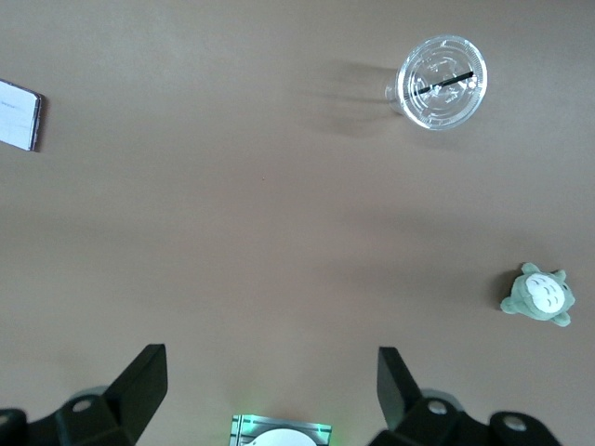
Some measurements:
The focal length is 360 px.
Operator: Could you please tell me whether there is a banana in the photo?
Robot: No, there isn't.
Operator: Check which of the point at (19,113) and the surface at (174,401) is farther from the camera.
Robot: The surface at (174,401).
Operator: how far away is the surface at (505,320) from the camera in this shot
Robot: 25.2 inches.
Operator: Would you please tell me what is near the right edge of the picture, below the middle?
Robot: It is a small pale green plush-like figure with a white belly.
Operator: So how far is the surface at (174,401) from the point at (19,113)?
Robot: 22.0 inches.
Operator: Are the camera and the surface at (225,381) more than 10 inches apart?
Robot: Yes.
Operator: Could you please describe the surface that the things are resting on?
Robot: A plain, smooth beige-grey surface.
